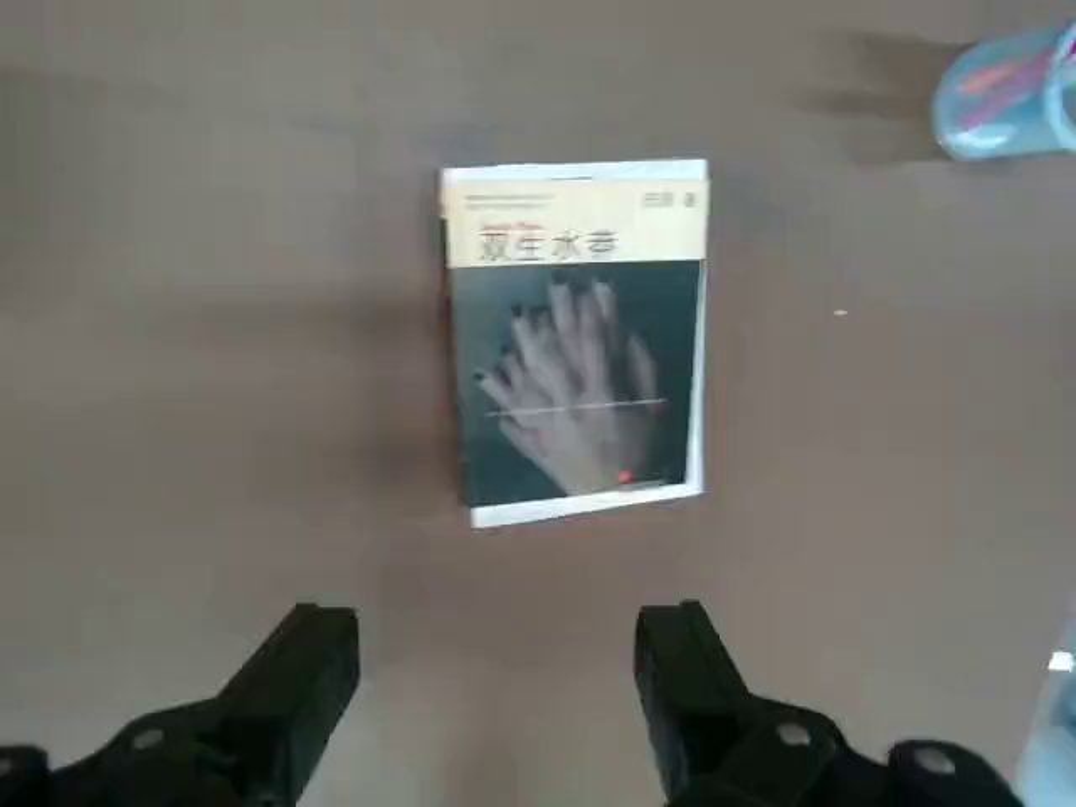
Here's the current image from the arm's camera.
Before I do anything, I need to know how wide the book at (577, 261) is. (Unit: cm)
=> 17.3 cm
